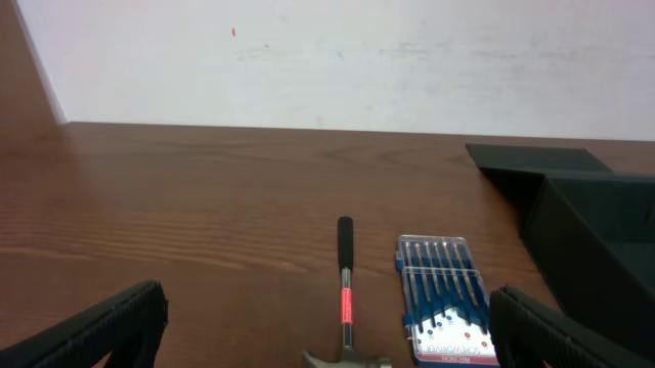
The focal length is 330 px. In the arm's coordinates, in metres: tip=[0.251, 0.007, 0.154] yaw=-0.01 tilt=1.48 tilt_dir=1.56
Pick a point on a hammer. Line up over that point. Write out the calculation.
Hammer: at (344, 229)
Where the gripper would land: below the picture
Offset right in the picture ≈ 0.019 m
Offset up in the picture ≈ 0.226 m
Picture right, in the arm's axes = (cos(yaw), sin(yaw)) = (cos(-0.01), sin(-0.01)) = (1.000, -0.010)
Picture up, in the arm's axes = (-sin(yaw), cos(yaw)) = (0.010, 1.000)
Move = offset right × picture right + offset up × picture up = 0.019 × (1.000, -0.010) + 0.226 × (0.010, 1.000) = (0.021, 0.226) m
Target = tip + move = (0.251, 0.007) + (0.021, 0.226) = (0.272, 0.233) m
Length of the move = √(0.021² + 0.226²) = 0.227 m
Lined up before moving (within 0.02 m)? 0.227 ≥ 0.02, so no
